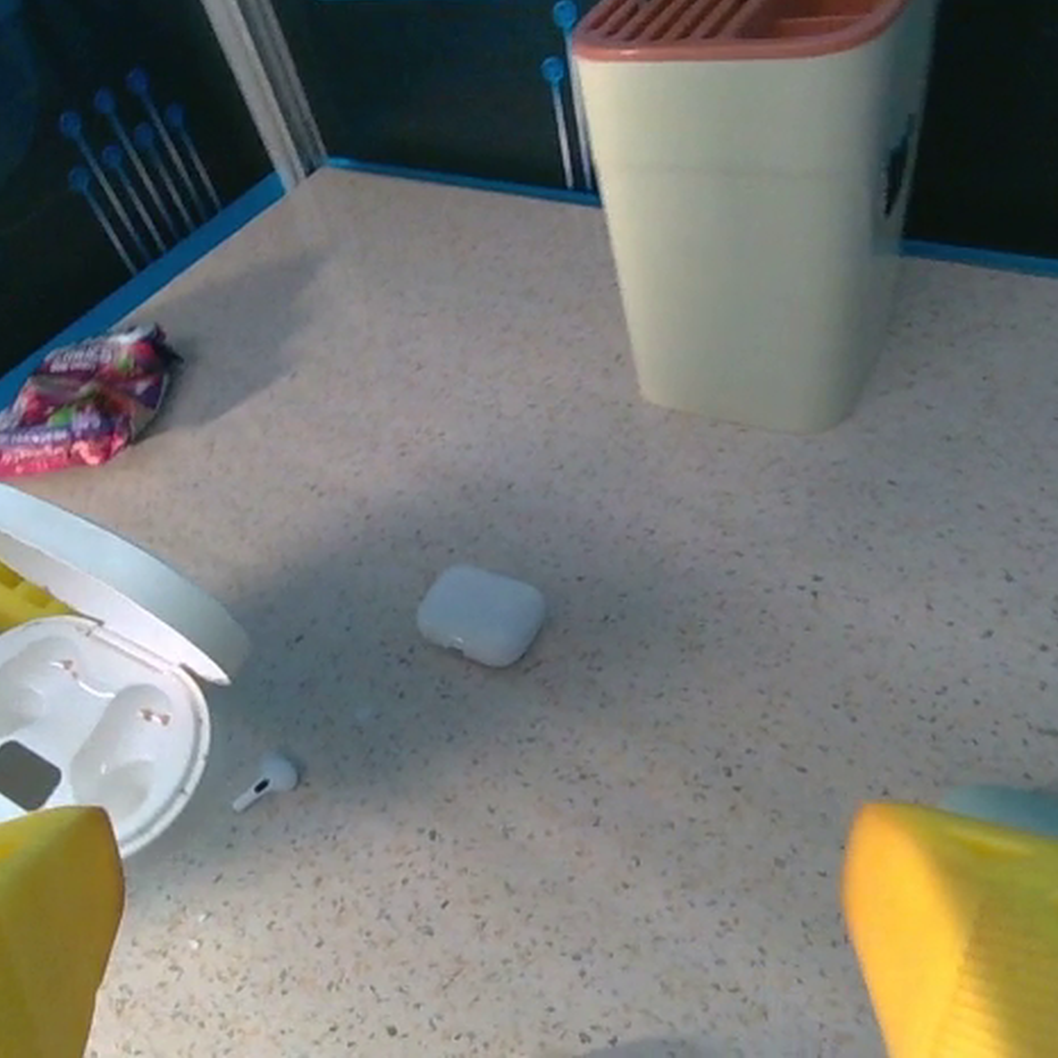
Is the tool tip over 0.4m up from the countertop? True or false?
False.
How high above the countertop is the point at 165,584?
0.253m.
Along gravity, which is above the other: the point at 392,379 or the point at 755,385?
The point at 755,385.
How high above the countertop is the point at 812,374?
0.041m.
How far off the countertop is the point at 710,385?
0.026m.
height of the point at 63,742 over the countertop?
0.226m.
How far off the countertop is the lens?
0.346m.
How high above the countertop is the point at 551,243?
0.000m.
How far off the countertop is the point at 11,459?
0.032m.
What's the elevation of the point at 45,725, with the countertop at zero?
0.226m.
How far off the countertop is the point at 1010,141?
0.056m.
